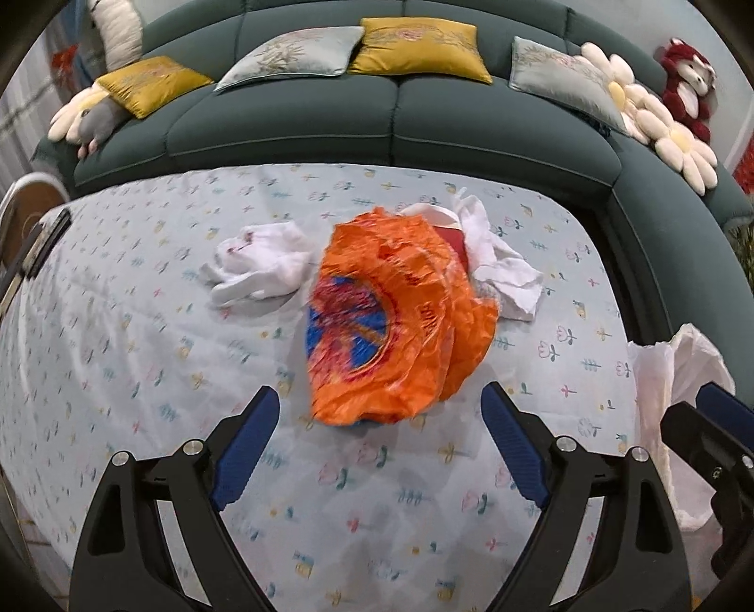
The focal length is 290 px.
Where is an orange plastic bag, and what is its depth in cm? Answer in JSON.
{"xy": [399, 330], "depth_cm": 16.1}
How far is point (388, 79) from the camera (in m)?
0.663
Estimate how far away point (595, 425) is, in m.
0.177
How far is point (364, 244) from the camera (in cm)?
17.1
